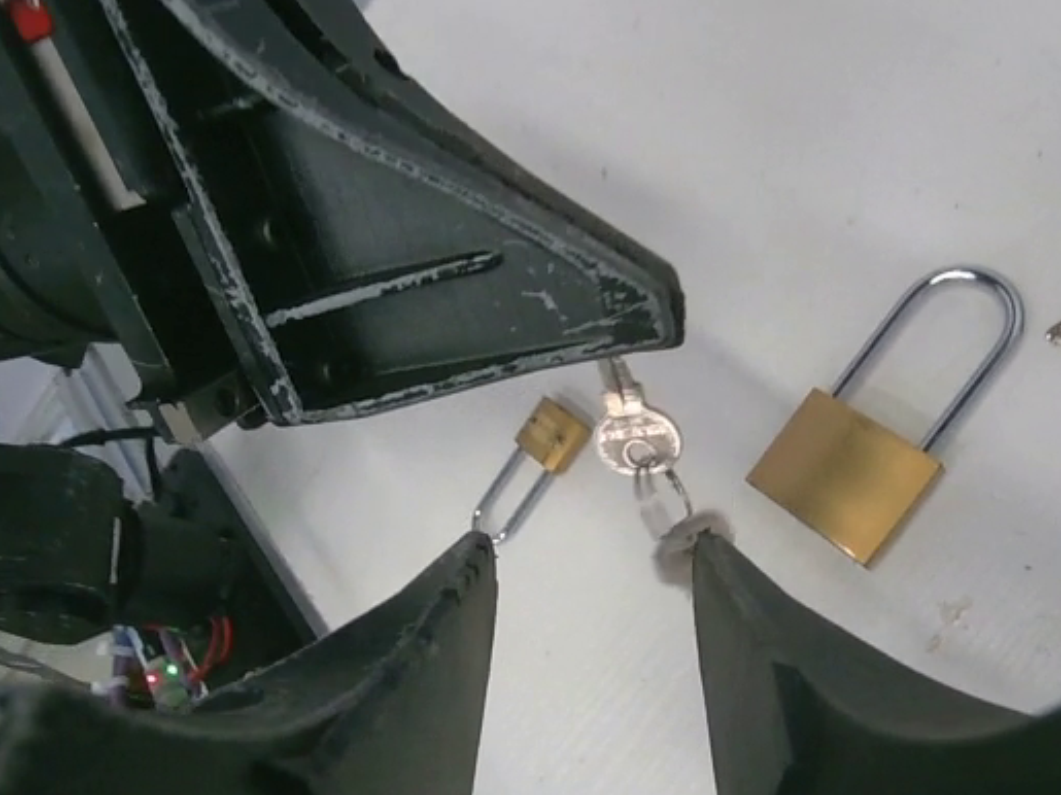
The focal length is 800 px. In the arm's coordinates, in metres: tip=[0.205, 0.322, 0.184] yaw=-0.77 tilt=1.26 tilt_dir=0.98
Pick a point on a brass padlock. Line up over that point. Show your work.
Brass padlock: at (849, 476)
Spot straight below the gripper: (833, 640)
Offset right in the image ≈ 0.015 m
Offset up in the image ≈ 0.055 m
Image right, in the arm's axes = (cos(yaw), sin(yaw)) = (cos(-0.77), sin(-0.77)) = (0.718, -0.696)
Image up, in the arm's axes = (-sin(yaw), cos(yaw)) = (0.696, 0.718)
Move = offset right * image right + offset up * image up = 0.015 * (0.718, -0.696) + 0.055 * (0.696, 0.718) = (0.049, 0.029) m
New position = tip + move = (0.205, 0.322) + (0.049, 0.029) = (0.254, 0.351) m
Length of the move = sqrt(0.049^2 + 0.029^2) = 0.057 m
Lined up already (within 0.02 m)? 0.057 >= 0.02, so no
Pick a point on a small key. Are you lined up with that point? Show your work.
Small key: at (637, 439)
Spot straight below the gripper: (833, 640)
Offset right in the image ≈ 0.002 m
Offset up in the image ≈ 0.027 m
Image right, in the arm's axes = (cos(yaw), sin(yaw)) = (cos(-0.77), sin(-0.77)) = (0.718, -0.696)
Image up, in the arm's axes = (-sin(yaw), cos(yaw)) = (0.696, 0.718)
Move = offset right * image right + offset up * image up = 0.002 * (0.718, -0.696) + 0.027 * (0.696, 0.718) = (0.020, 0.018) m
New position = tip + move = (0.205, 0.322) + (0.020, 0.018) = (0.225, 0.340) m
Length of the move = sqrt(0.020^2 + 0.018^2) = 0.027 m
Lined up (within 0.02 m)? 0.027 >= 0.02, so no
